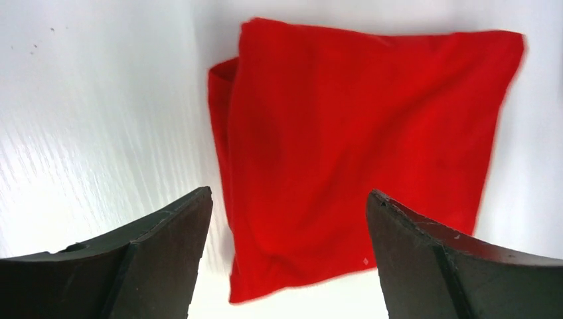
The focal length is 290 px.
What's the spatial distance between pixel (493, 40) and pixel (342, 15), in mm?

Around 145 millimetres.

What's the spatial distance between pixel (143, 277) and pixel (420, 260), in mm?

Around 82 millimetres.

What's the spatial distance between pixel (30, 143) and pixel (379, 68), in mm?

Around 253 millimetres.

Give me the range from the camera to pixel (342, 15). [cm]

It's about 23.9 centimetres away.

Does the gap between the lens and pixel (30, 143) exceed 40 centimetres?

nope

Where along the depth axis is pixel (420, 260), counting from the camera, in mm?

I'd estimate 87 millimetres.

